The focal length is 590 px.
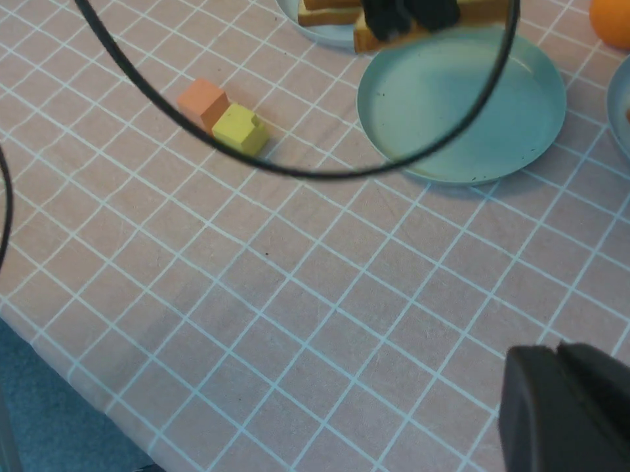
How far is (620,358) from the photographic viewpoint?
448 millimetres

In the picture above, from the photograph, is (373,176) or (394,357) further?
(373,176)

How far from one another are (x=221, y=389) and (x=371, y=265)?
161 millimetres

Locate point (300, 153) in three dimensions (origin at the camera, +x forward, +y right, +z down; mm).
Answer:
(572, -14, -80)

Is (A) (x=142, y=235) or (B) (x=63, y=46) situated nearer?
(A) (x=142, y=235)

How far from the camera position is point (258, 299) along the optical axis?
0.50 metres

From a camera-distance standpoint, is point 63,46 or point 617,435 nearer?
point 617,435

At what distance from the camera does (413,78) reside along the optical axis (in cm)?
59.6

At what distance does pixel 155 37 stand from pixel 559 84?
427 mm

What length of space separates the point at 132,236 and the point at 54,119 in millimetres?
180

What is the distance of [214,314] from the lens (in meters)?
0.50

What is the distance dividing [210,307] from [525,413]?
17.08 inches

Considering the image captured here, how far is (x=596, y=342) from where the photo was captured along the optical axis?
45.6cm

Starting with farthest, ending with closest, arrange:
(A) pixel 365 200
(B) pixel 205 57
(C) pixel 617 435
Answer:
(B) pixel 205 57 > (A) pixel 365 200 > (C) pixel 617 435

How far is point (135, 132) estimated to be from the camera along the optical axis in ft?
1.99

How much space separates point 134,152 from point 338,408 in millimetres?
325

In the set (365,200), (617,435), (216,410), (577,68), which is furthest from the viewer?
(577,68)

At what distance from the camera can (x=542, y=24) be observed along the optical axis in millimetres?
617

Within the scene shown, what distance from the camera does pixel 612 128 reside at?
20.77 inches

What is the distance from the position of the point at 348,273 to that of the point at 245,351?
108 millimetres

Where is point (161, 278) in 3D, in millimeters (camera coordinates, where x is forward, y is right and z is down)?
(523, -135, 38)

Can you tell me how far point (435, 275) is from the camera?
1.629 feet

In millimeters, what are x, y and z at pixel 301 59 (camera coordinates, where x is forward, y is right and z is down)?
(629, -14, -186)
